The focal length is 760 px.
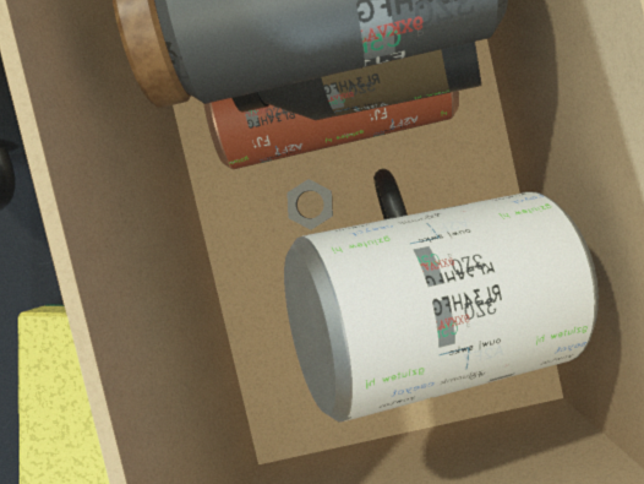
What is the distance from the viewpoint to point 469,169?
44.9cm

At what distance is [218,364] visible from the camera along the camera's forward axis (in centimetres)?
41.5

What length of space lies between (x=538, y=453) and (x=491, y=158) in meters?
0.17

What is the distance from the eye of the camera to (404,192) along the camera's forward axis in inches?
17.75

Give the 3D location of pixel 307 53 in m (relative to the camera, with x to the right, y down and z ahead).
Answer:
(-0.005, -0.070, 0.285)

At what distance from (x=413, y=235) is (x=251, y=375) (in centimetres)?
20.8

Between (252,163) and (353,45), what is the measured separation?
0.15m

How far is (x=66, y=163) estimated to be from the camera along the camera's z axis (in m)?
0.26

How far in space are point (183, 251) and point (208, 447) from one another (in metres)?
0.10

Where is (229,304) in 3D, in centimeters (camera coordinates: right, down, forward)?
(-5.6, 3.8, 45.8)

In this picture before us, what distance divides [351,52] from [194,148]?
189mm

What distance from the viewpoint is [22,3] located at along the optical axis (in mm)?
251

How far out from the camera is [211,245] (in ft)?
1.50

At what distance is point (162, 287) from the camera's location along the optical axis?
33.8 centimetres

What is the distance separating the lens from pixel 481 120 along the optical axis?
1.468 ft

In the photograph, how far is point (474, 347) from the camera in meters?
0.28

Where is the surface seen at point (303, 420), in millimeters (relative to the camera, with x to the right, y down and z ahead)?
(-12, 109, 459)
